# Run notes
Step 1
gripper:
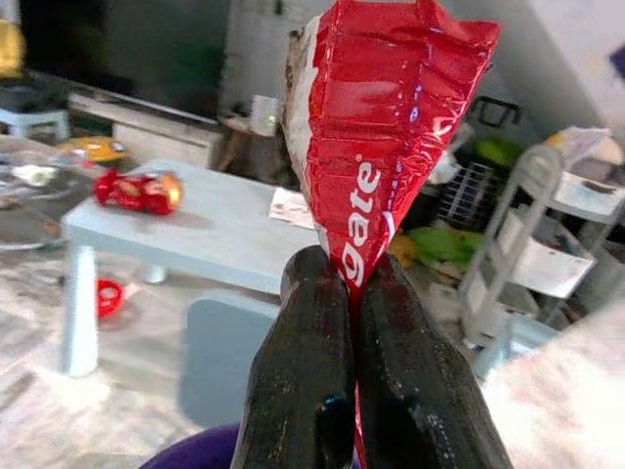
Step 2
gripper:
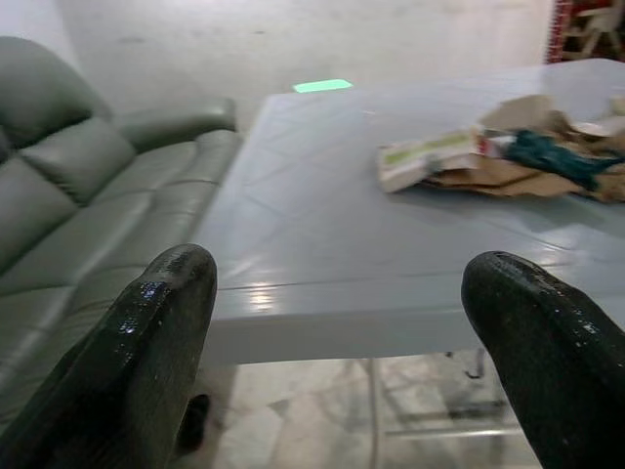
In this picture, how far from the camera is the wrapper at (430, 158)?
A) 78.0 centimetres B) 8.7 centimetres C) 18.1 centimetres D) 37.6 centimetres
D) 37.6 centimetres
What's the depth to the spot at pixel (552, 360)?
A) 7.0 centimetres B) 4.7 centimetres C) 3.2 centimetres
A) 7.0 centimetres
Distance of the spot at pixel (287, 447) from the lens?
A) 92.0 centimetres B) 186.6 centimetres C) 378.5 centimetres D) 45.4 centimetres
A) 92.0 centimetres
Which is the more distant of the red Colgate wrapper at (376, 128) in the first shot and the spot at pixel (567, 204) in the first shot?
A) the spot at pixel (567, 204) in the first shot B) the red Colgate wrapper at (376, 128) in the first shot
A) the spot at pixel (567, 204) in the first shot
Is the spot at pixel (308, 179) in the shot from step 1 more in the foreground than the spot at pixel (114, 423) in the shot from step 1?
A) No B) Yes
B) Yes
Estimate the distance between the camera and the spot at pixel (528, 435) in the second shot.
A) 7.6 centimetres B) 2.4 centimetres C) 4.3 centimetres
A) 7.6 centimetres
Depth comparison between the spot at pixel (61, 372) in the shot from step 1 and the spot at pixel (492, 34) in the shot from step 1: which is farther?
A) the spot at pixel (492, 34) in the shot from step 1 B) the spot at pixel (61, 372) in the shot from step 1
B) the spot at pixel (61, 372) in the shot from step 1
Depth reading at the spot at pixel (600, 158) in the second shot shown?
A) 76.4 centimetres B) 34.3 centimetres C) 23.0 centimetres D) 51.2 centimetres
B) 34.3 centimetres
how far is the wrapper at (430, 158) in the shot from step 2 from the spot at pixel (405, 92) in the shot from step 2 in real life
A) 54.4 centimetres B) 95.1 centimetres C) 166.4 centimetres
A) 54.4 centimetres
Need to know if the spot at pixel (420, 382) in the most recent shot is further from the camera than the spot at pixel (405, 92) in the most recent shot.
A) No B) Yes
B) Yes
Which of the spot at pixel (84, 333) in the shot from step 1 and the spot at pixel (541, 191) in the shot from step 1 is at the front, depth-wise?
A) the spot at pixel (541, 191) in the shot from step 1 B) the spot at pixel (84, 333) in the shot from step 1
B) the spot at pixel (84, 333) in the shot from step 1
